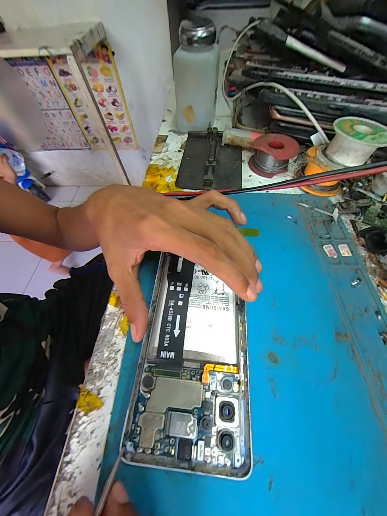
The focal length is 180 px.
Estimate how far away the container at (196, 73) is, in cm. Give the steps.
Edge pixels: (198, 15), (192, 131)
Real size ≈ 15.7 cm
Apparent size = sqrt((198 - 192)^2 + (131 - 15)^2) = 116 px
Distance from the camera = focal length * real size / apparent size = 180 * 15.7 / 116 = 24.4 cm
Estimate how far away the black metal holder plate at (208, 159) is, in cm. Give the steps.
Edge pixels: (177, 174), (242, 174)
Real size ≈ 8.3 cm
Apparent size = 242 - 177 = 65 px
Distance from the camera = focal length * real size / apparent size = 180 * 8.3 / 65 = 23.0 cm
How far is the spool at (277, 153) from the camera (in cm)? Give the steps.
Edge pixels: (251, 156), (296, 156)
Real size ≈ 5.5 cm
Apparent size = 296 - 251 = 45 px
Distance from the camera = focal length * real size / apparent size = 180 * 5.5 / 45 = 22.0 cm
